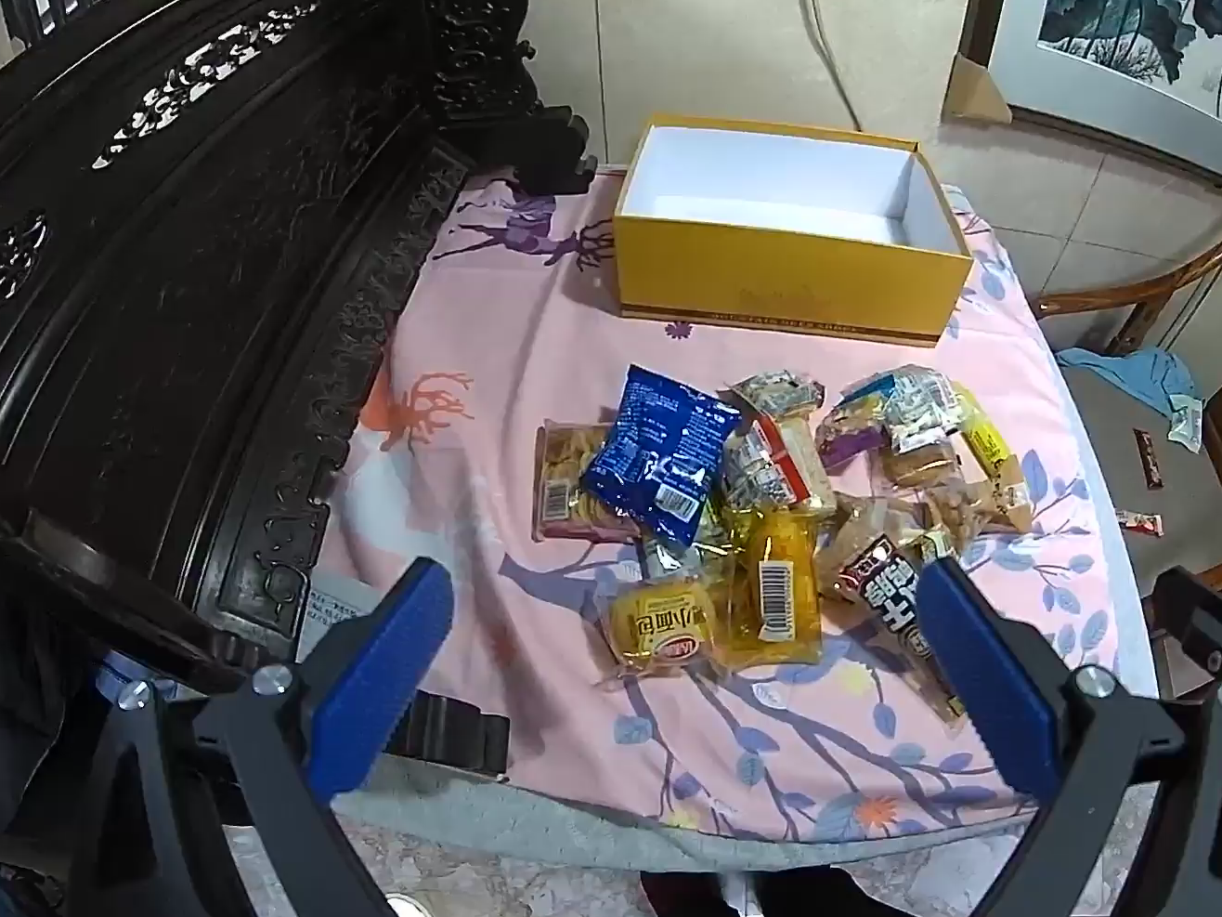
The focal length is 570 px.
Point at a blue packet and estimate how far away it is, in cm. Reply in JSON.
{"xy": [659, 458], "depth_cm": 40.8}
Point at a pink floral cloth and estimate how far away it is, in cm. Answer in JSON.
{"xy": [509, 337], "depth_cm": 55.1}
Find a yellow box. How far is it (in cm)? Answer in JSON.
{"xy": [752, 257], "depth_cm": 48.8}
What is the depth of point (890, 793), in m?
0.29
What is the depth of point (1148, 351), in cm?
86.6
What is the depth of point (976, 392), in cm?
51.5
